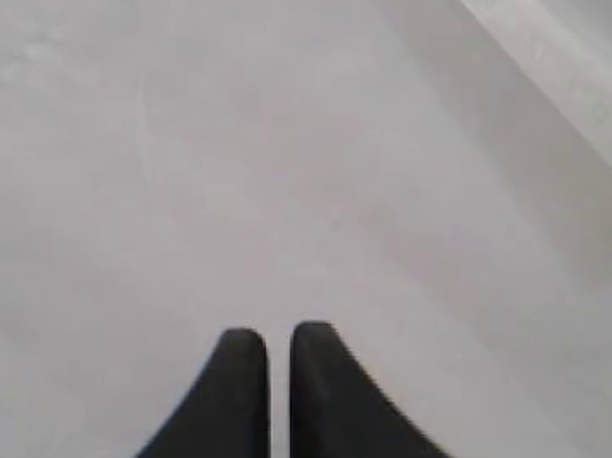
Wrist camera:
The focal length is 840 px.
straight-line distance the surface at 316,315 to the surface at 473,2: 30.7 cm
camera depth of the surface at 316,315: 73.5 cm
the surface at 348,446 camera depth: 8.4 cm
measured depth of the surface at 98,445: 73.3 cm
